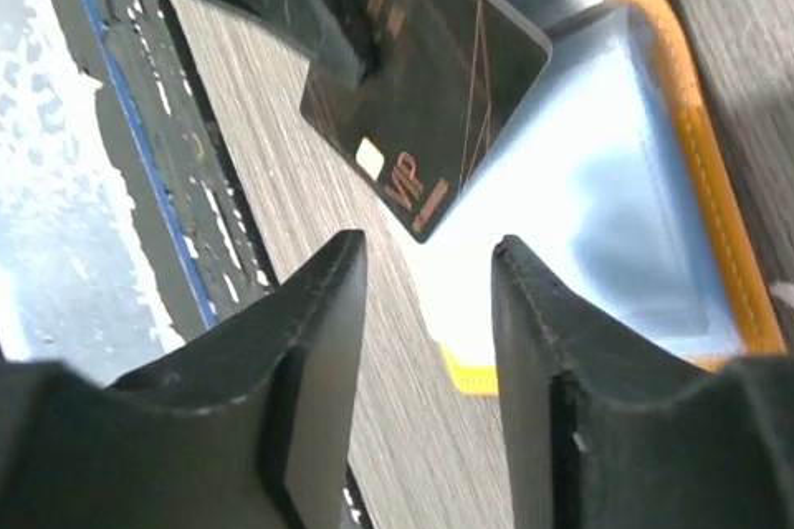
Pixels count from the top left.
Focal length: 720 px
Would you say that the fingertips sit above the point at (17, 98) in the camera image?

no

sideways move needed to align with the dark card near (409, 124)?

0.3 centimeters left

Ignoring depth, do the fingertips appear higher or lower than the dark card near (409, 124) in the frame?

lower

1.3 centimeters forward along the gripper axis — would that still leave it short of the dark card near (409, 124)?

yes

